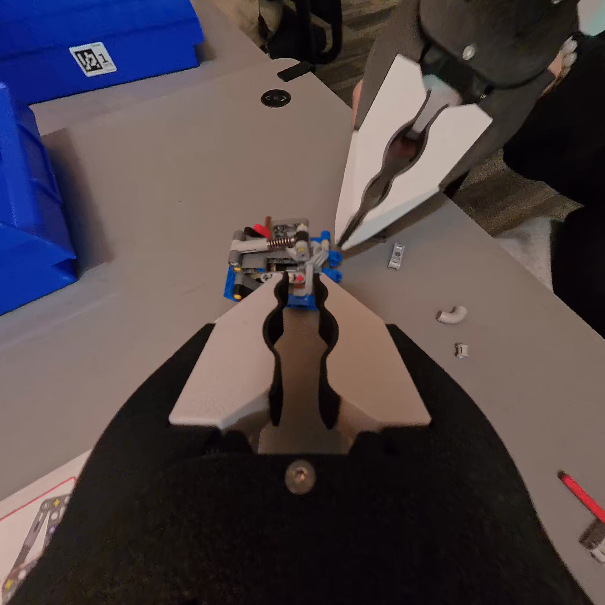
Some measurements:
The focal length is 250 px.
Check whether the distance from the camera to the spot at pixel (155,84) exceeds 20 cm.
yes
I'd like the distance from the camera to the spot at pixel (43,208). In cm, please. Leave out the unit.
17.7
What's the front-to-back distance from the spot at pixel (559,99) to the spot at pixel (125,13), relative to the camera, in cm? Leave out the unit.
10.0
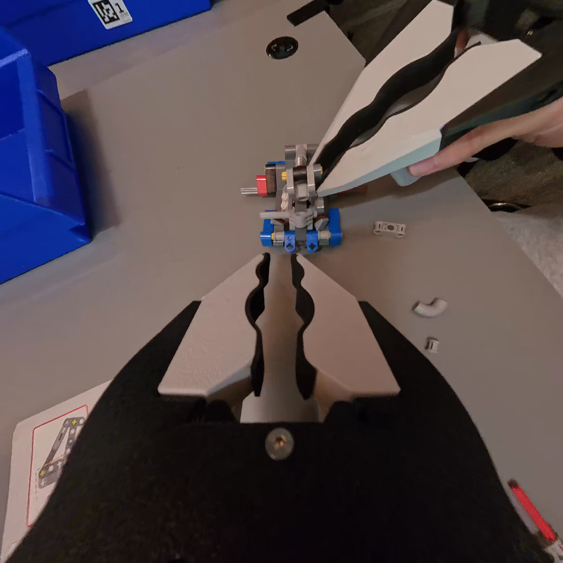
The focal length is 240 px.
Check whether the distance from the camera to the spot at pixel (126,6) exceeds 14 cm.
yes
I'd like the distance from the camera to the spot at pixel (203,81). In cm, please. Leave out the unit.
25.9
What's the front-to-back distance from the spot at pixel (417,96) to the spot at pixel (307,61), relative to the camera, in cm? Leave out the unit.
10.5
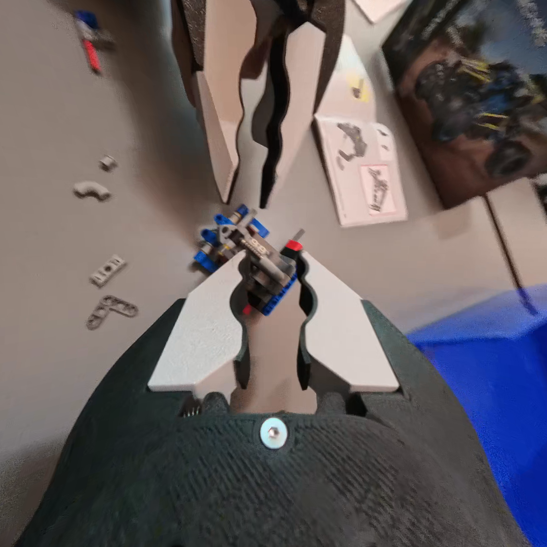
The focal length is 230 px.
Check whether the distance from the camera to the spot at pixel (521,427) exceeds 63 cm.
no
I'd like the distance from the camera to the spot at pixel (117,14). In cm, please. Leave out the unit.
20.1
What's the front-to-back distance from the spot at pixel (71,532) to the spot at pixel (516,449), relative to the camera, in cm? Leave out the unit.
23.0
